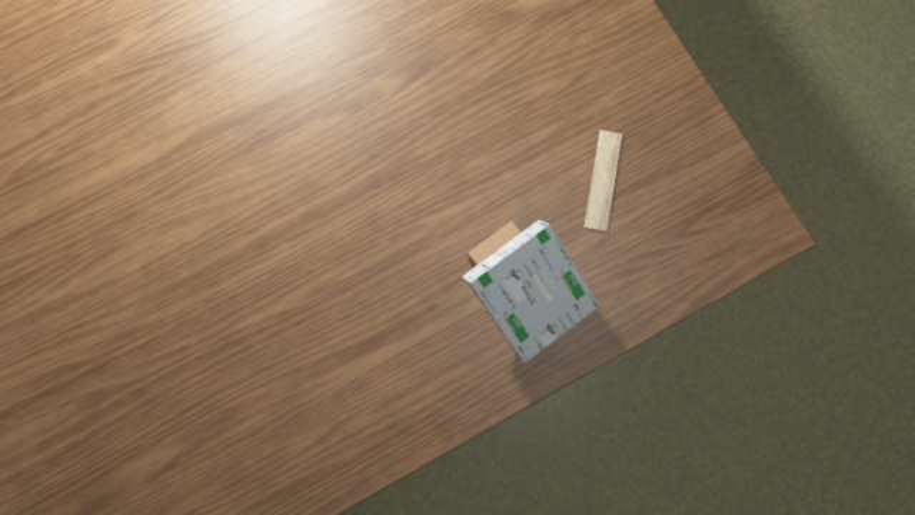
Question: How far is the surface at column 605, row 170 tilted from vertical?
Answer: 90 degrees

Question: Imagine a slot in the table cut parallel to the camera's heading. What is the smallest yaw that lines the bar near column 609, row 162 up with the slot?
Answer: 15 degrees

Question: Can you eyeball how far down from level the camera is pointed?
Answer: 78 degrees

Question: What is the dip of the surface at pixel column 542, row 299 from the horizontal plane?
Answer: 30 degrees

